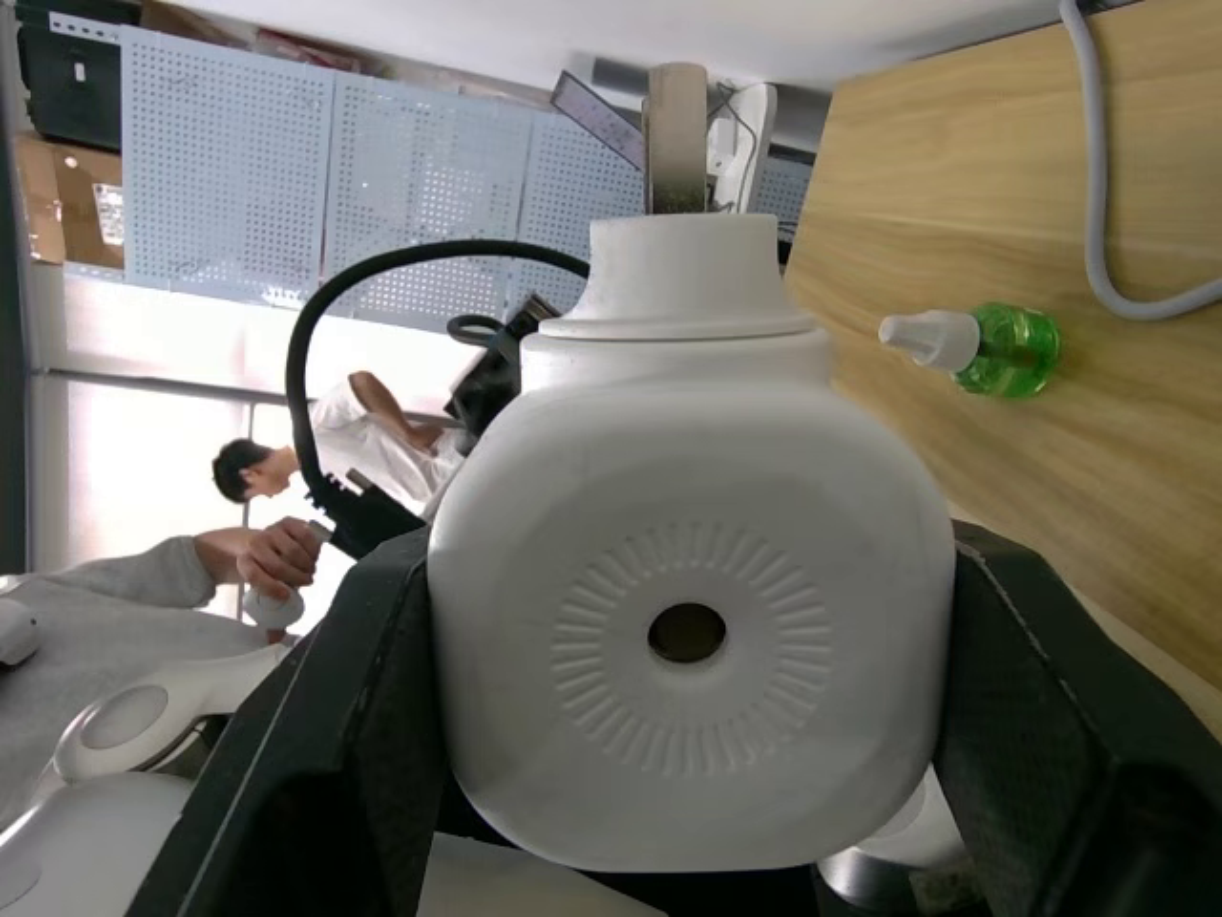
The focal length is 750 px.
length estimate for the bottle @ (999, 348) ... 70 mm
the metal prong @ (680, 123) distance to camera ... 82 mm
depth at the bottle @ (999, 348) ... 340 mm
